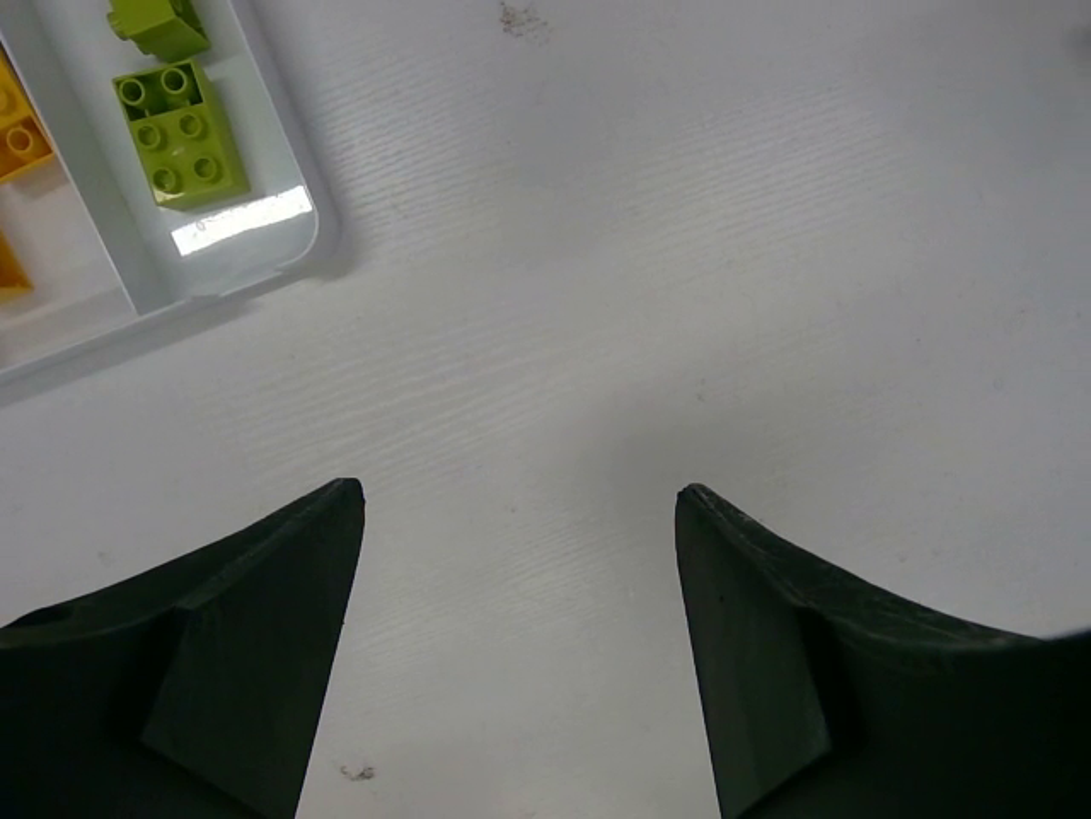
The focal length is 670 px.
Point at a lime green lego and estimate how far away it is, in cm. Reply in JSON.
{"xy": [179, 127], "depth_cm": 24.4}
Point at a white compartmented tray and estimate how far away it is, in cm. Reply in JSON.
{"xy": [115, 263], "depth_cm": 24.5}
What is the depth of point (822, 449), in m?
0.31
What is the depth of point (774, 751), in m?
0.09
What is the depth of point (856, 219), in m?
0.29
